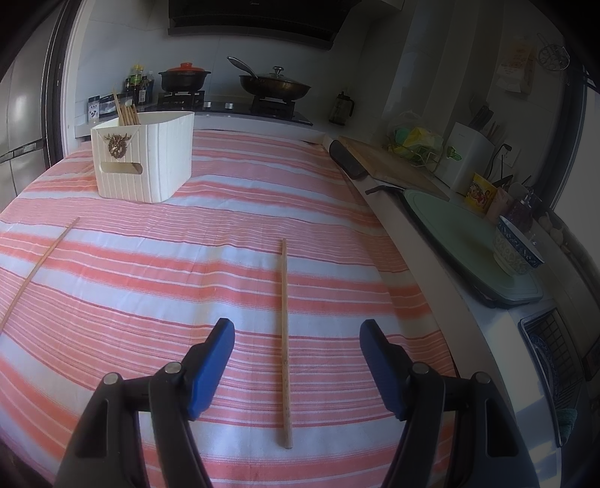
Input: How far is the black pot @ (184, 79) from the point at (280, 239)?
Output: 937 millimetres
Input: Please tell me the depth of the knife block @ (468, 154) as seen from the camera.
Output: 549 millimetres
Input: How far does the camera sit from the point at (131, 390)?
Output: 59 millimetres
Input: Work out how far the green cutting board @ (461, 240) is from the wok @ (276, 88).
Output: 850 millimetres
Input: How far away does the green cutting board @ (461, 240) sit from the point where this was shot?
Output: 278 millimetres
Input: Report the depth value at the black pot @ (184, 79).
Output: 662 millimetres
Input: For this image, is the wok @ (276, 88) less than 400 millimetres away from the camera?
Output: No
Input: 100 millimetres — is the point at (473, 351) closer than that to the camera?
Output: No
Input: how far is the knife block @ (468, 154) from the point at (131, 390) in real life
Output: 902 millimetres
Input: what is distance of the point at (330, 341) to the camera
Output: 203 millimetres
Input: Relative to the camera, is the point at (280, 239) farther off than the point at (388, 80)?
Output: No
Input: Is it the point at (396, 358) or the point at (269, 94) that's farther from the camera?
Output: The point at (269, 94)
